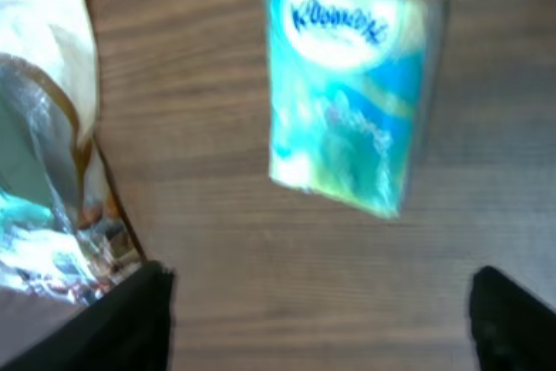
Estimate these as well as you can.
In the direction the fingers point, how far is the teal packet at pixel (354, 27) ahead of the jaws, in cm? Round it. Around 6 centimeters.
The teal packet at pixel (354, 27) is the target. How far do I shift sideways and vertically to align, in cm? Round it. 1 centimeter to the right and 4 centimeters up.
